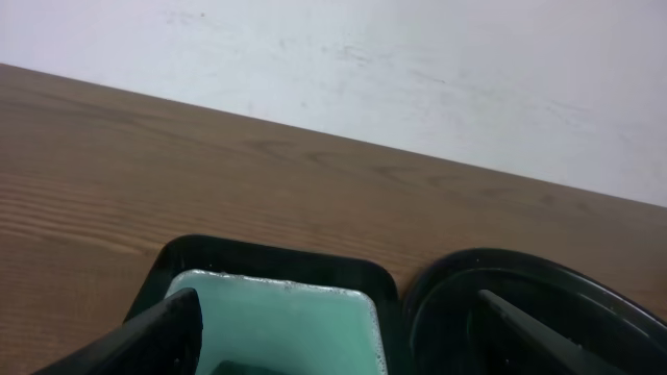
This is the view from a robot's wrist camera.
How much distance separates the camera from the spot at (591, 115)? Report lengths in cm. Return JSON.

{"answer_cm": 61.0}

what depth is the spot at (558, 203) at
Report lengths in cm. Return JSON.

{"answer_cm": 61.1}

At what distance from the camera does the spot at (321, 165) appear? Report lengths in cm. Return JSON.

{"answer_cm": 50.3}

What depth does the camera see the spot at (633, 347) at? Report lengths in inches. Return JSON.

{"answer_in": 13.4}

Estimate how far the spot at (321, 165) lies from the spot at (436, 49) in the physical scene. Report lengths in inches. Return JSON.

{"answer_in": 10.3}

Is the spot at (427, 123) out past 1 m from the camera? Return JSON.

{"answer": false}

